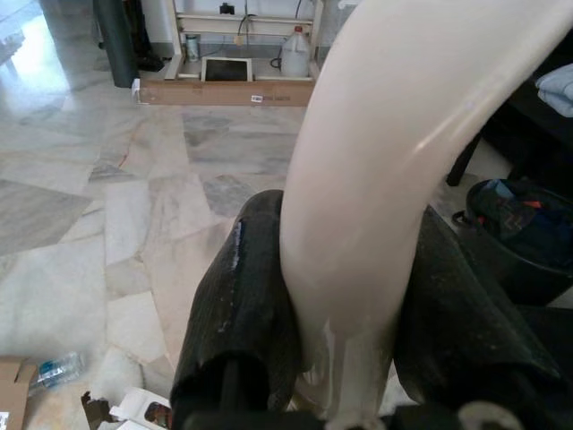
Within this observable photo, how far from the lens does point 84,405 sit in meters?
0.66

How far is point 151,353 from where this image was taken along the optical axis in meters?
0.79

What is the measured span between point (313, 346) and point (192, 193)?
3.783ft

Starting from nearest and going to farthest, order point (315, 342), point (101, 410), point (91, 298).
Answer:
point (315, 342) < point (101, 410) < point (91, 298)

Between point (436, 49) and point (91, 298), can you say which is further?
point (91, 298)

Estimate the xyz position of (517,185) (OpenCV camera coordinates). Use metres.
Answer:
(0.578, -0.059, 0.903)

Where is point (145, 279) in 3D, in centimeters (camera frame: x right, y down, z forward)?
(-35.7, 17.7, 92.1)

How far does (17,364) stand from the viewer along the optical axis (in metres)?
0.69

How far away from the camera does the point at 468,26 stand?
74 mm

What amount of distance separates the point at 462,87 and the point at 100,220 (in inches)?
44.81

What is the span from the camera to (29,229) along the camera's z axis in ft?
3.34

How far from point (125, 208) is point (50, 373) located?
1.665 ft

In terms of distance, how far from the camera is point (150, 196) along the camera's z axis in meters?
1.15

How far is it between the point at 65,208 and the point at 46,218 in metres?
0.06

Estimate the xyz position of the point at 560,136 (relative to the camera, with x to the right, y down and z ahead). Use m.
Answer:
(0.678, -0.180, 0.894)

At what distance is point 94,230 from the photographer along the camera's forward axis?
1029 millimetres

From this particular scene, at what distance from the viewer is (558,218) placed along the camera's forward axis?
33.25 inches

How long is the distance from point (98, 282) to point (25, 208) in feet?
1.30

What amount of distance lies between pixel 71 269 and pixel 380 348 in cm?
103.9

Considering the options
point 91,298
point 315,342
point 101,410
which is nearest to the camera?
point 315,342

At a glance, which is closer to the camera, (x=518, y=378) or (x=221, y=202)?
(x=518, y=378)

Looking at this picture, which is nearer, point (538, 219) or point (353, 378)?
point (353, 378)

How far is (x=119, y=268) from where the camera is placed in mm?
939
